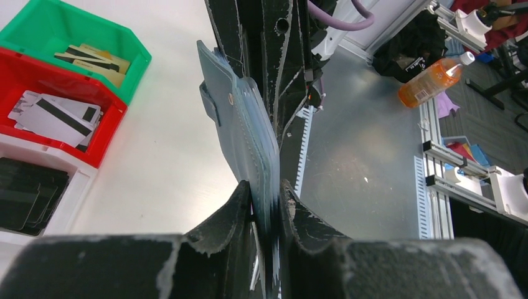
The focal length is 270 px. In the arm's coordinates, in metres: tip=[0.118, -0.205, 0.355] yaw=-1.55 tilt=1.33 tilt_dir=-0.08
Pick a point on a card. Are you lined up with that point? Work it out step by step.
Card: at (47, 118)
Spot straight below the gripper: (187, 243)
Offset right in the image ≈ -0.232 m
Offset up in the image ≈ 0.172 m
Image right, in the arm's axes = (cos(yaw), sin(yaw)) = (cos(-1.55), sin(-1.55)) = (0.021, -1.000)
Image up, in the arm's axes = (-sin(yaw), cos(yaw)) = (1.000, 0.021)
Move = offset right × image right + offset up × image up = -0.232 × (0.021, -1.000) + 0.172 × (1.000, 0.021) = (0.167, 0.236) m
Target = tip + move = (0.118, -0.205) + (0.167, 0.236) = (0.285, 0.031) m
Length of the move = √(0.167² + 0.236²) = 0.289 m
Lined up (within 0.02 m)? 0.289 ≥ 0.02, so no
